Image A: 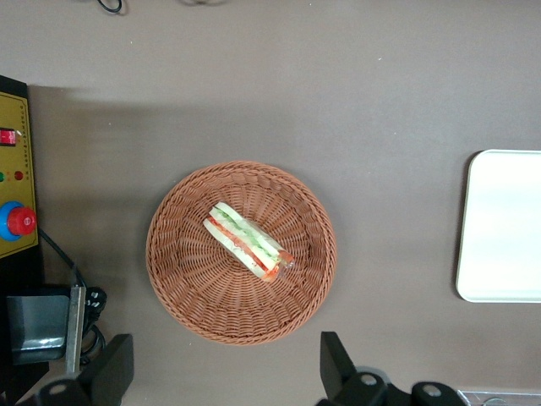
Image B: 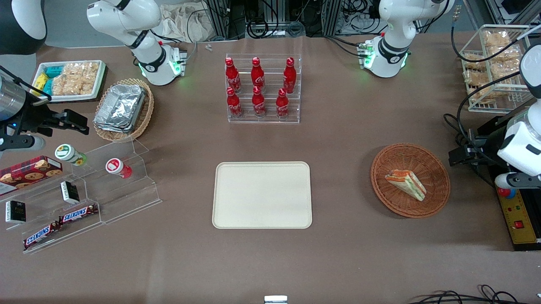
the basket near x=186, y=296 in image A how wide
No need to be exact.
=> Somewhere near 0.29 metres.
